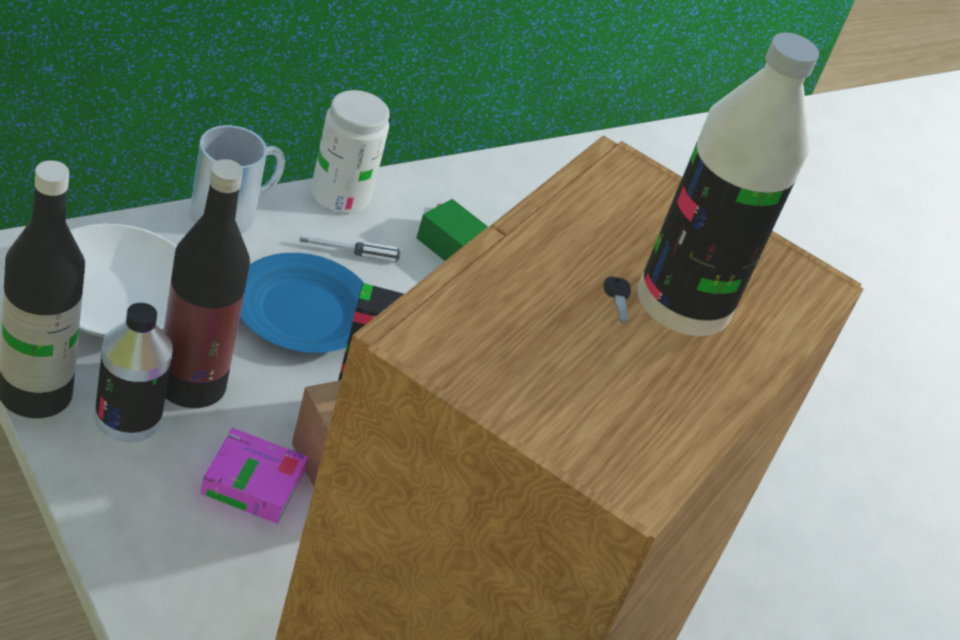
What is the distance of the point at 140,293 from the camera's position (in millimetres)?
1865

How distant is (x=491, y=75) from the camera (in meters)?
2.652

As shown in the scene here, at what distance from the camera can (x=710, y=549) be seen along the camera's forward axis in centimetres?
132.6

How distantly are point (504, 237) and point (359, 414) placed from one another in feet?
0.568

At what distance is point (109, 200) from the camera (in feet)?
7.974

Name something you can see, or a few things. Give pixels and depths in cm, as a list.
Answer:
- bottle (133,376): 164.4 cm
- mug (251,162): 197.8 cm

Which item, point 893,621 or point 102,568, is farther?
point 893,621

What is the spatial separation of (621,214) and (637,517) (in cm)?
29.2

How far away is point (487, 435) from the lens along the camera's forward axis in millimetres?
1032

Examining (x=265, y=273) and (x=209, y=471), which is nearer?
(x=209, y=471)

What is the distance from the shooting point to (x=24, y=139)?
2.272m

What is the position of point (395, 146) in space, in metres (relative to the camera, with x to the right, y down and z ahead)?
(-0.136, -0.279, 2.658)

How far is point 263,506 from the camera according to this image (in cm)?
166.8

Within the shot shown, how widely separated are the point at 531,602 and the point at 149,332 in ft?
2.239

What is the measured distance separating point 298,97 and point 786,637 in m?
1.162

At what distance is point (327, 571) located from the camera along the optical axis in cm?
119.9

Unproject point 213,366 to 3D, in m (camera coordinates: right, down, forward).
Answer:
(-0.279, 0.049, 1.729)

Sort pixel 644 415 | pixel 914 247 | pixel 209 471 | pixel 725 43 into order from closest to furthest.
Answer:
pixel 644 415, pixel 209 471, pixel 914 247, pixel 725 43
